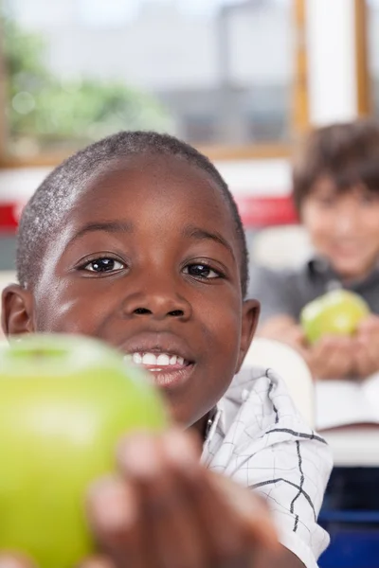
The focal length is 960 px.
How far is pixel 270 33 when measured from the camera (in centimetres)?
447

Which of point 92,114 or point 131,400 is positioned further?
point 92,114

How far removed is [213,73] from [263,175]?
55cm

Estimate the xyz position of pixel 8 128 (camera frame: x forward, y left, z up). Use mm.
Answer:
(4465, 841, 722)

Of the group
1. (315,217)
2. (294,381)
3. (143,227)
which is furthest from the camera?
(315,217)

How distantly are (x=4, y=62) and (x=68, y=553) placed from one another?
4.33 m

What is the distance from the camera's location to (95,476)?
355 mm

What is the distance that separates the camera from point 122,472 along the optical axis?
13.6 inches

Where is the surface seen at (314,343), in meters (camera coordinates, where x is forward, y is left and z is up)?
(1.99, -0.26, -0.12)

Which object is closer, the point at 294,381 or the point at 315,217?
the point at 294,381

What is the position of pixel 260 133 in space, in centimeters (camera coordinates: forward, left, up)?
(450, -33, 71)

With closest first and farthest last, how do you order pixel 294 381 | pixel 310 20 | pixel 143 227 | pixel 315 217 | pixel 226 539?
pixel 226 539, pixel 143 227, pixel 294 381, pixel 315 217, pixel 310 20

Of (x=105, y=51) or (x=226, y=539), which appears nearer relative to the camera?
(x=226, y=539)

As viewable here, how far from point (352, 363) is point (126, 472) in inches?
61.5

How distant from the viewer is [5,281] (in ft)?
4.63

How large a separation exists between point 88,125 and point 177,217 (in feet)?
12.2

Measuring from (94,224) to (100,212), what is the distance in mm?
12

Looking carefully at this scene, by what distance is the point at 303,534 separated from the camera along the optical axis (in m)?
0.79

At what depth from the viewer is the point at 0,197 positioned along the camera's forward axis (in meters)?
4.35

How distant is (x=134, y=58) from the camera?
14.9 feet

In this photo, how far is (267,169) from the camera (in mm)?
4391

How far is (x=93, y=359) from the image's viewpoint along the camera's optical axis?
375 mm

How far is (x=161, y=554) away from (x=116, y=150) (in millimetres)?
614
